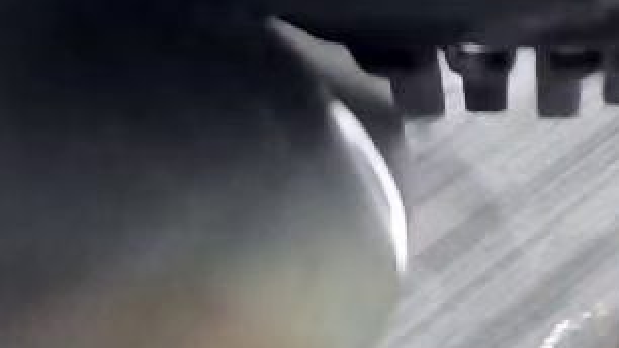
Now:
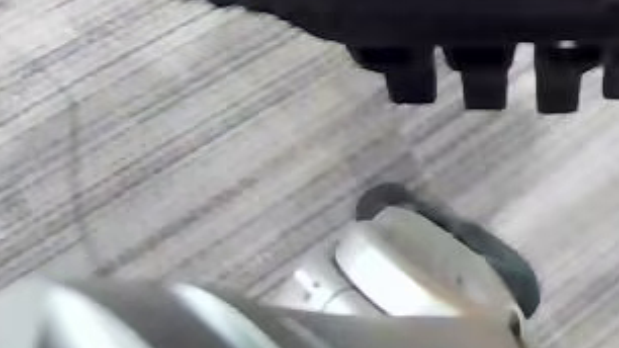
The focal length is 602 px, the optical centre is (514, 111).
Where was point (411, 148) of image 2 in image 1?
hidden
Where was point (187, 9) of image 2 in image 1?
out of view
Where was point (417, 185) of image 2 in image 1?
hidden
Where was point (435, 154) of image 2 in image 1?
hidden
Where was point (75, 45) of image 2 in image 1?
out of view
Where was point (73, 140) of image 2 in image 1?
hidden
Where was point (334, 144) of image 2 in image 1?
hidden
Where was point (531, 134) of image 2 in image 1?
out of view
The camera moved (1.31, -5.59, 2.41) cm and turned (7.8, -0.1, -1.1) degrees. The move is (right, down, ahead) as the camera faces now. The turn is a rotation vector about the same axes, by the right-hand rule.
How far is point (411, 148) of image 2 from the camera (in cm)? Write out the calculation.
In image 1: hidden, so can't triangulate
Depth ≈ 58.8 cm
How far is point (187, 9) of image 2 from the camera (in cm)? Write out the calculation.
In image 1: out of view, so can't triangulate
Depth ≈ 54.1 cm
